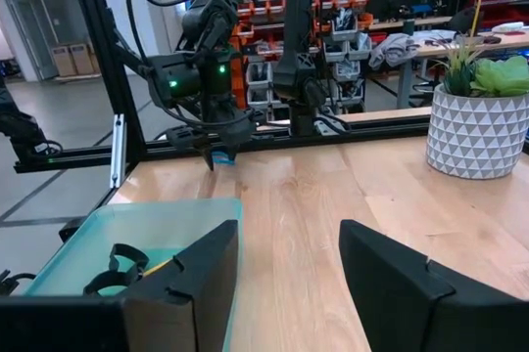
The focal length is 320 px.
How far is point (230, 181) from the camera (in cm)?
56.1
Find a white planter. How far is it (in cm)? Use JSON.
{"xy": [478, 125], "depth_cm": 44.4}
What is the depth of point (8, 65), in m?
5.099
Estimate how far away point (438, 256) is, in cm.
35.1
